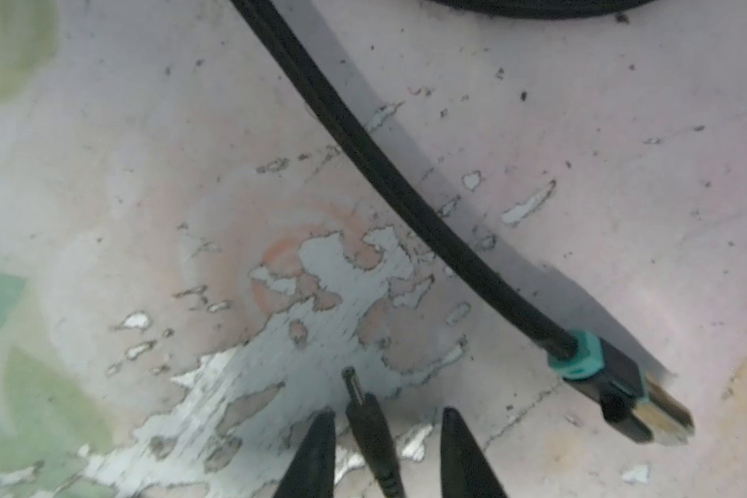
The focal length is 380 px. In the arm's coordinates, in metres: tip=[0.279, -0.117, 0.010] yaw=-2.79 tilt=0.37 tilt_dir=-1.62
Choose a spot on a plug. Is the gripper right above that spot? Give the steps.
Plug: at (366, 414)
Spot straight below the gripper: (381, 421)
Gap right in the picture ≈ -0.004 m
Gap up in the picture ≈ 0.001 m
Picture right, in the arm's axes = (cos(yaw), sin(yaw)) = (cos(-2.79), sin(-2.79)) = (-0.939, -0.344)
Picture up, in the arm's axes = (-sin(yaw), cos(yaw)) = (0.344, -0.939)
Move = gap right · picture right + gap up · picture up = -0.004 · (-0.939, -0.344) + 0.001 · (0.344, -0.939) = (0.004, 0.000) m
New position = tip + move = (0.279, -0.117) + (0.004, 0.000) = (0.283, -0.117) m
Distance to move = √(0.004² + 0.000²) = 0.004 m
Lined up (within 0.02 m)? 0.004 < 0.02, so yes
